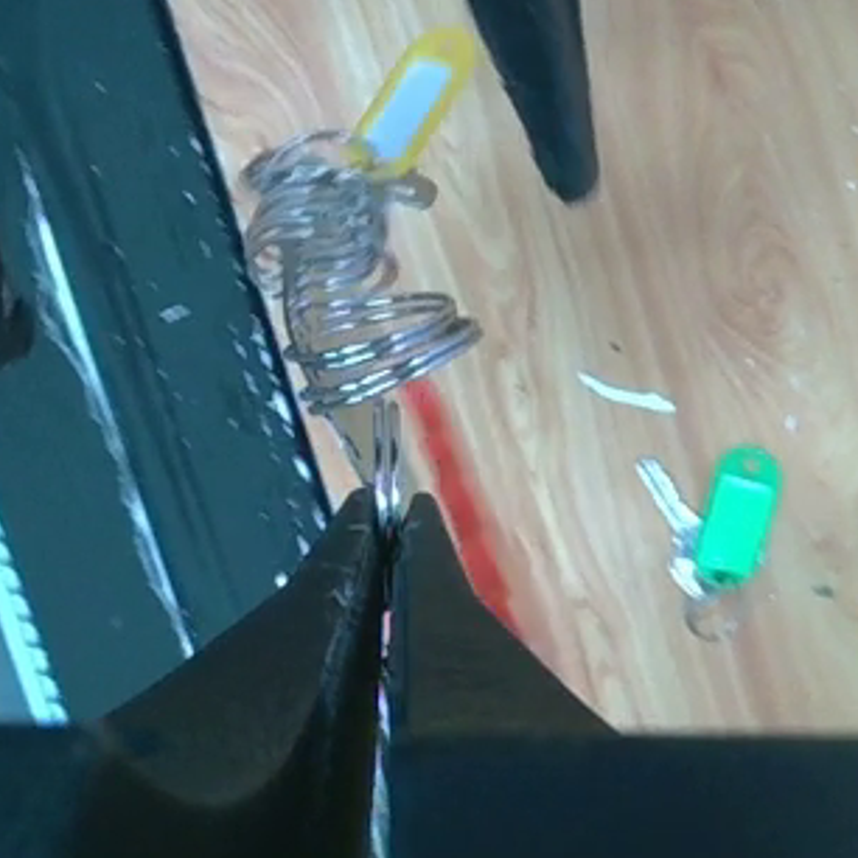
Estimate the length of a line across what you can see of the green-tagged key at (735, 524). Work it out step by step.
Physical size ≈ 5.0 cm
Opposite edges: (719, 589), (754, 448)
Apparent size = √((754 − 719)² + (589 − 448)²) = 145 px
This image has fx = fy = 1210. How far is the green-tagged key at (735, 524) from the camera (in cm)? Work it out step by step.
Depth = focal length × physical size / apparent size = 1210 × 5.0 / 145 = 41.7 cm
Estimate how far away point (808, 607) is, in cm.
41.4
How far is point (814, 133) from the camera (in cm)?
40.1
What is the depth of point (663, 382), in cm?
41.3
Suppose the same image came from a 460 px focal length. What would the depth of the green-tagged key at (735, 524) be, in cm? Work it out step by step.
Depth = focal length × physical size / apparent size = 460 × 5.0 / 145 = 15.9 cm
